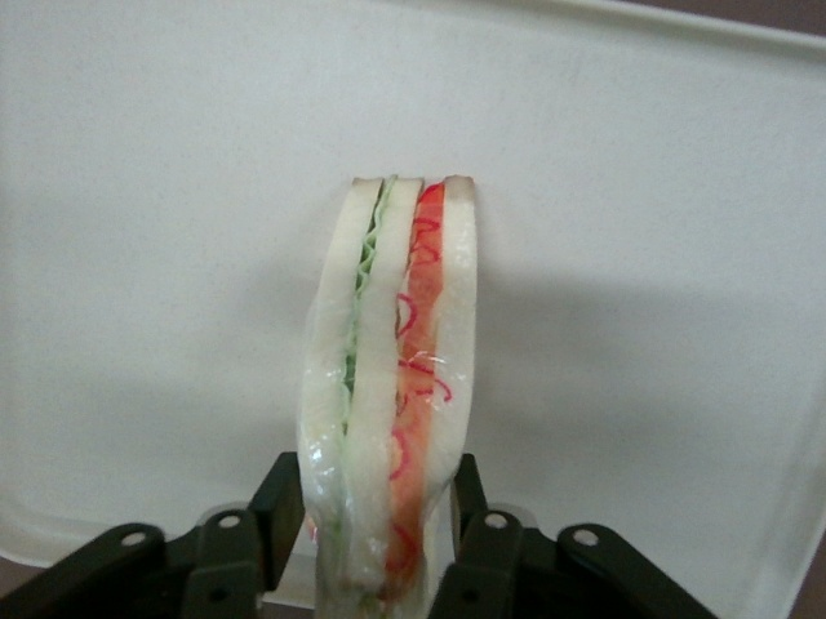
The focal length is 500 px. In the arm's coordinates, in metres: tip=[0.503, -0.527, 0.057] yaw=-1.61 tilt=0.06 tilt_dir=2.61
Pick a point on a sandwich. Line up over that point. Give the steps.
Sandwich: at (394, 374)
Going straight down, the gripper lands at: (379, 476)
Offset right in the picture: about 0.007 m
Offset up in the picture: about 0.041 m
Picture right, in the arm's axes = (cos(yaw), sin(yaw)) = (cos(-1.61), sin(-1.61)) = (-0.039, -0.999)
Picture up, in the arm's axes = (-sin(yaw), cos(yaw)) = (0.999, -0.039)
Move = offset right * picture right + offset up * picture up = 0.007 * (-0.039, -0.999) + 0.041 * (0.999, -0.039) = (0.041, -0.009) m
New position = tip + move = (0.503, -0.527) + (0.041, -0.009) = (0.544, -0.536) m
Length of the move = sqrt(0.041^2 + (-0.009)^2) = 0.042 m
Lined up to begin with (within 0.02 m)? 0.042 >= 0.02, so no
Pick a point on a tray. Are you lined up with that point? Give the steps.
Tray: at (155, 258)
Going straight down, the gripper lands at: (379, 476)
Offset right in the picture: about -0.095 m
Offset up in the picture: about 0.066 m
Picture right, in the arm's axes = (cos(yaw), sin(yaw)) = (cos(-1.61), sin(-1.61)) = (-0.039, -0.999)
Picture up, in the arm's axes = (-sin(yaw), cos(yaw)) = (0.999, -0.039)
Move = offset right * picture right + offset up * picture up = -0.095 * (-0.039, -0.999) + 0.066 * (0.999, -0.039) = (0.070, 0.092) m
New position = tip + move = (0.503, -0.527) + (0.070, 0.092) = (0.573, -0.435) m
Length of the move = sqrt(0.070^2 + 0.092^2) = 0.116 m
Lined up (within 0.02 m)? 0.116 >= 0.02, so no
